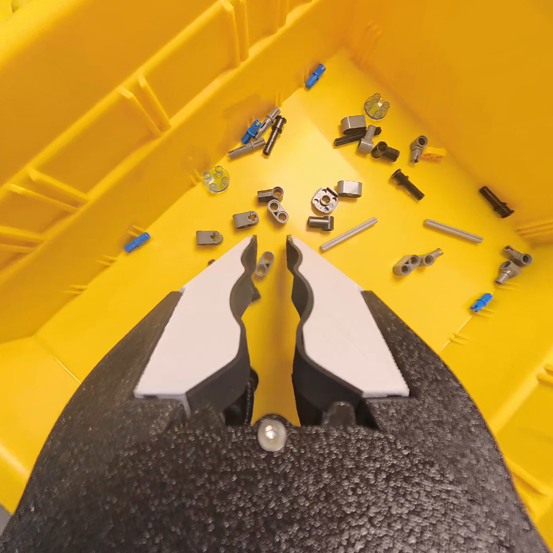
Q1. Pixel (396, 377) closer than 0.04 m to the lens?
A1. No

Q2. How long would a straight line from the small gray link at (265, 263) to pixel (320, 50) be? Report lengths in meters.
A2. 0.128 m

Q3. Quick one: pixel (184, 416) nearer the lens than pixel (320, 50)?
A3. Yes

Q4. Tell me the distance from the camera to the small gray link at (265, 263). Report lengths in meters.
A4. 0.155 m

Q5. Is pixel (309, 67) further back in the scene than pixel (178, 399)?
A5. Yes

